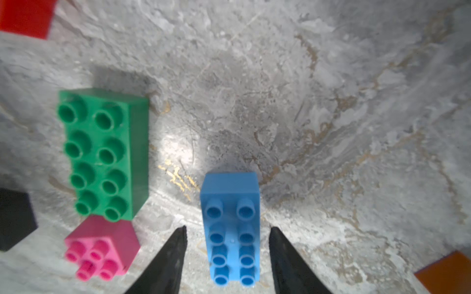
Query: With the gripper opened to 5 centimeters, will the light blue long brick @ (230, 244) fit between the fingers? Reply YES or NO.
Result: YES
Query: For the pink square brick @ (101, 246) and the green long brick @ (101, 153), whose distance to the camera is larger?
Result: pink square brick
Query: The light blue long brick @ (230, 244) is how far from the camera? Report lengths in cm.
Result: 9.1
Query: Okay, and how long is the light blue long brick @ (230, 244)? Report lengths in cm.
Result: 6.0
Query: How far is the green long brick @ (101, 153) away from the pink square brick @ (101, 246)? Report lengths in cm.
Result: 6.2
